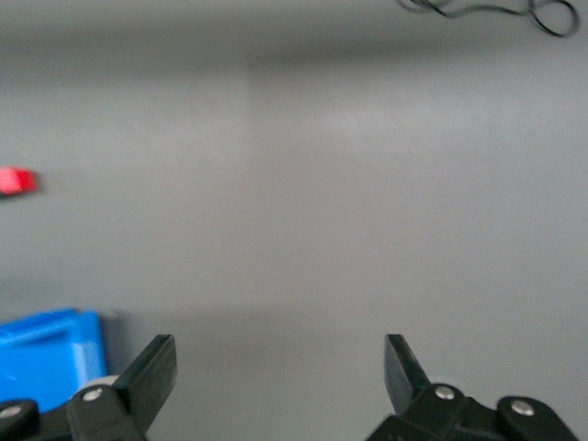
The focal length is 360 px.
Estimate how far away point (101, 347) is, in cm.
63.4
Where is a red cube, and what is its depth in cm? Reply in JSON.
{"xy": [16, 179], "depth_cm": 60.6}
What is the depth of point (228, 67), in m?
0.59
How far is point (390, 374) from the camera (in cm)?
14.0
